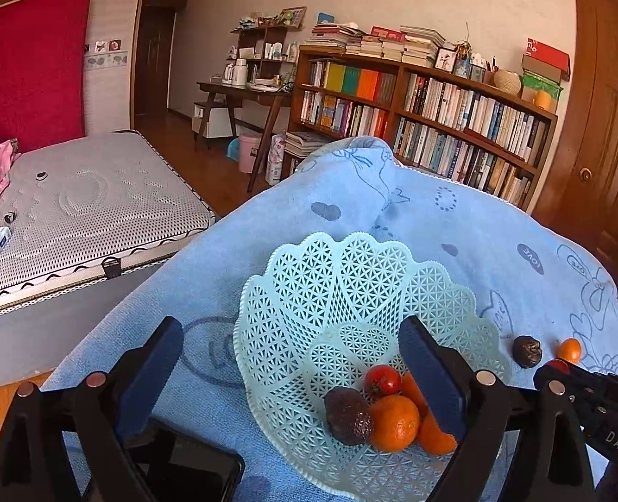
camera depth of pixel <310, 122> (cm)	184.2
pixel <351, 153> camera distance (cm)	40.0
pixel <286, 132> distance from viewpoint (cm)	193.2
